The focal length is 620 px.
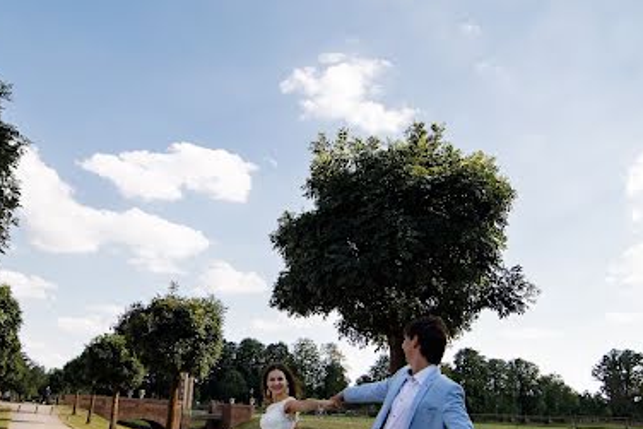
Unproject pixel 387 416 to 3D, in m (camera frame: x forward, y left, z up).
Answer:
(4.72, -0.48, -1.55)

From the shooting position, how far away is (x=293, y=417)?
5.91 meters

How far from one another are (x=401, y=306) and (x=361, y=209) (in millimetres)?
1993

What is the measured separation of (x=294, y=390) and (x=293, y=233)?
7074 millimetres

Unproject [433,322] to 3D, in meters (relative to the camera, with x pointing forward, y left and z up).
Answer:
(4.67, -0.82, -0.82)

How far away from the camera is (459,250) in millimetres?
11799

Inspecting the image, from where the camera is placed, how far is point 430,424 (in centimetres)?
435

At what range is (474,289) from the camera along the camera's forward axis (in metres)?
12.3

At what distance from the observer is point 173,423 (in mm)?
23978

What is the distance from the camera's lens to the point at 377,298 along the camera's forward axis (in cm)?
1172

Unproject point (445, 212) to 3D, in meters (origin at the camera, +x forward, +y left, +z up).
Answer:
(11.83, -2.29, 0.00)

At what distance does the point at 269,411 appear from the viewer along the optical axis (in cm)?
597

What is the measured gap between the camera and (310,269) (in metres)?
12.4

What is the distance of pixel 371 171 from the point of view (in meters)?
12.2

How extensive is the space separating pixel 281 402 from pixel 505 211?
779cm

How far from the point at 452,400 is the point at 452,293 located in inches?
310
